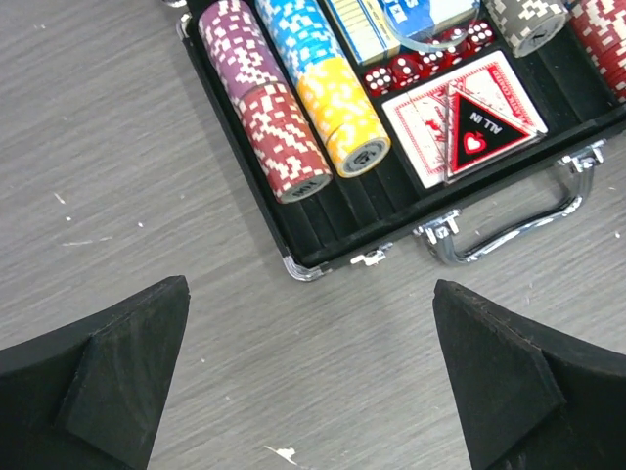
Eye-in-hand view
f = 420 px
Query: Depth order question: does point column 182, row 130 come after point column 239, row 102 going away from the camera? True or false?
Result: true
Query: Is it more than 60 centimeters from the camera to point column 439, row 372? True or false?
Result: false
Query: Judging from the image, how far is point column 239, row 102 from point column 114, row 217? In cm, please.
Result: about 12.7 centimeters
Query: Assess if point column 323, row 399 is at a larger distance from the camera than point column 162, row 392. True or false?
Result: true
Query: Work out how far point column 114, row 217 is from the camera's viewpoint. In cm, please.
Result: about 31.0 centimeters
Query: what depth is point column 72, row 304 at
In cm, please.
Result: about 30.2 centimeters
